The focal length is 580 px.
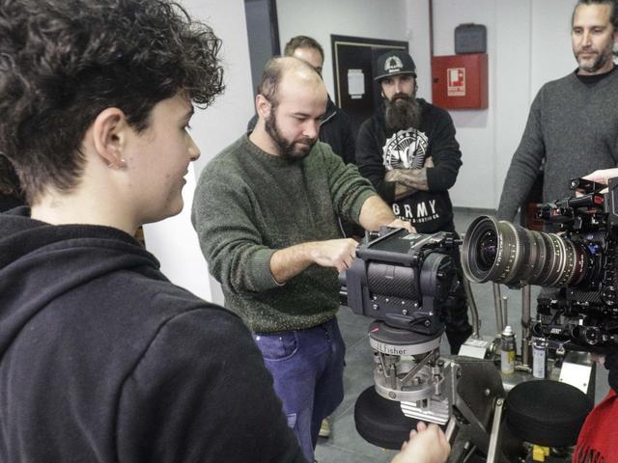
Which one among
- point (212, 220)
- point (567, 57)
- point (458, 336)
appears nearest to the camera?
point (212, 220)

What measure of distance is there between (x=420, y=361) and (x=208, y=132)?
1.88 m

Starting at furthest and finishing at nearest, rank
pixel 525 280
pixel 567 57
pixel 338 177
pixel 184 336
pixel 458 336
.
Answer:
1. pixel 567 57
2. pixel 458 336
3. pixel 338 177
4. pixel 525 280
5. pixel 184 336

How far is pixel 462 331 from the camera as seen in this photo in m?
2.73

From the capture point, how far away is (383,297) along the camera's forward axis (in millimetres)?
1179

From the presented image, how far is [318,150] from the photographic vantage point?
1784 mm

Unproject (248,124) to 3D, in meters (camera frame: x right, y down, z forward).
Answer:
(-0.29, -0.54, 2.95)

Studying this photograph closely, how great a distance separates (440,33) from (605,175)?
5.06 m

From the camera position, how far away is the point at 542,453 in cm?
169

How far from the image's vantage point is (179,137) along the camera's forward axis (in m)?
0.71

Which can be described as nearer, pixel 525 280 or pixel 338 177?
pixel 525 280

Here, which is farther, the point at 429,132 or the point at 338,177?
the point at 429,132

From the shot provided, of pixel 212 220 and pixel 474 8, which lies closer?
pixel 212 220

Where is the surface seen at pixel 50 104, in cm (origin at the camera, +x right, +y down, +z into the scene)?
(-26, -13, 63)

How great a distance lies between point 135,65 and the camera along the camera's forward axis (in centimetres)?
64

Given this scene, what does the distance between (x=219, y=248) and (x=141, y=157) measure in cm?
81

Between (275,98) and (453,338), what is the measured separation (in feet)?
5.44

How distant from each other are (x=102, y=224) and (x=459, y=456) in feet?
4.68

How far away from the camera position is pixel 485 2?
5.66 meters

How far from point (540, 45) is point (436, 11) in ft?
3.79

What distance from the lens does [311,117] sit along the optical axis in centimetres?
158

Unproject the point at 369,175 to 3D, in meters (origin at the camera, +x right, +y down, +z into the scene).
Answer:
(0.31, -0.28, 2.87)

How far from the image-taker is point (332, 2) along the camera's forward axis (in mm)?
5099
